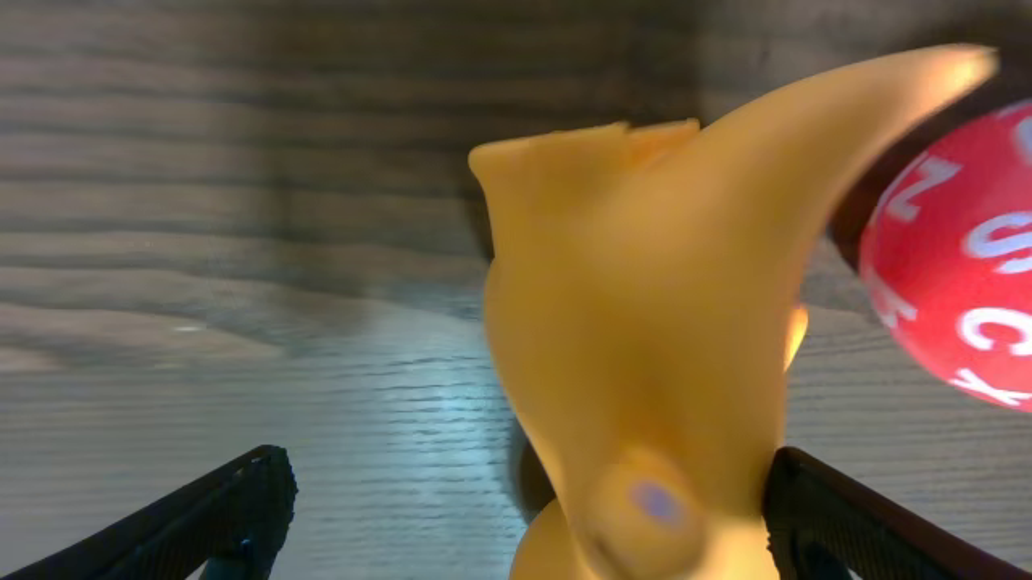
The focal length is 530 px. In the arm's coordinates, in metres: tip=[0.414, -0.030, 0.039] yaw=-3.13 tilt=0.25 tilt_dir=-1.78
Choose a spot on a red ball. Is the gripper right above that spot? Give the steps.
Red ball: pixel (947, 234)
Where the gripper would land: (506, 376)
Gap right in the image ≈ 0.081 m
Gap up in the image ≈ 0.044 m
Image right, in the arm's axes = (cos(yaw), sin(yaw)) = (cos(-3.13), sin(-3.13)) = (-1.000, -0.012)
Image up, in the arm's axes = (-sin(yaw), cos(yaw)) = (0.012, -1.000)
Move = gap right × image right + gap up × image up = 0.081 × (-1.000, -0.012) + 0.044 × (0.012, -1.000) = (-0.080, -0.045) m
Goal = tip + move = (0.414, -0.030) + (-0.080, -0.045) = (0.334, -0.075) m
Distance to move = √((-0.080)² + (-0.045)²) = 0.092 m
Lined up (within 0.02 m)? 0.092 ≥ 0.02, so no
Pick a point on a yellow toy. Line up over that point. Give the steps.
Yellow toy: pixel (647, 413)
Where the gripper would land: (506, 376)
Gap right in the image ≈ 0.021 m
Gap up in the image ≈ 0.016 m, after correcting for the viewing angle (in raw pixels, the point is below the landing spot)
Image right, in the arm's axes = (cos(yaw), sin(yaw)) = (cos(-3.13), sin(-3.13)) = (-1.000, -0.012)
Image up, in the arm's axes = (-sin(yaw), cos(yaw)) = (0.012, -1.000)
Move = gap right × image right + gap up × image up = 0.021 × (-1.000, -0.012) + 0.016 × (0.012, -1.000) = (-0.021, -0.016) m
Goal = tip + move = (0.414, -0.030) + (-0.021, -0.016) = (0.393, -0.046) m
Distance to move = √((-0.021)² + (-0.016)²) = 0.026 m
Lined up already (within 0.02 m)? 0.026 ≥ 0.02, so no
